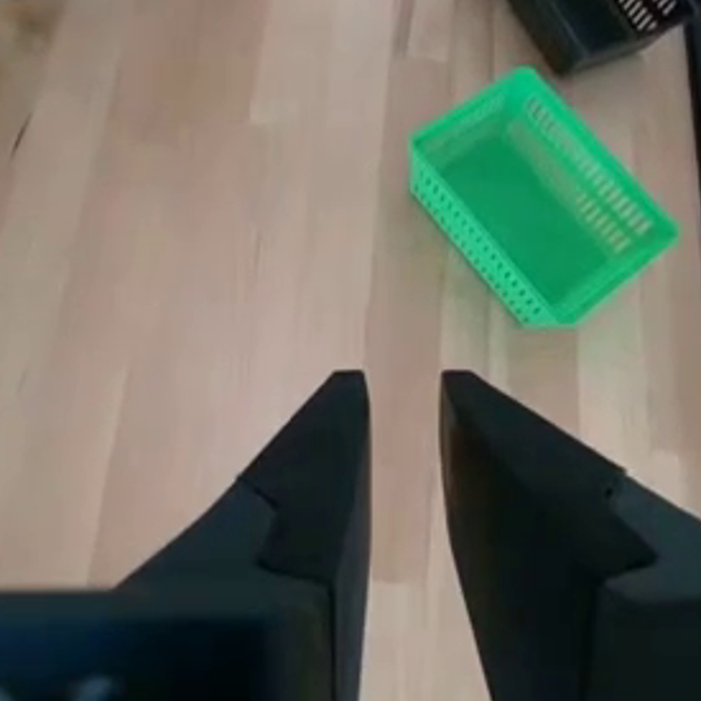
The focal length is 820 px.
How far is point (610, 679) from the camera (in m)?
0.056
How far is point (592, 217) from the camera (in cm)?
55.5
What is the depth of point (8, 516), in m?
0.438
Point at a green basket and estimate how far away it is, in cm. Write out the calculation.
Location: (531, 197)
Endpoints: (466, 254), (599, 143)
Span in the image = √((599 - 466)² + (254 - 143)²) = 173 px
Actual span ≈ 11.7 cm
Distance = focal length × actual span / span in the image = 820 × 11.7 / 173 = 55.5 cm
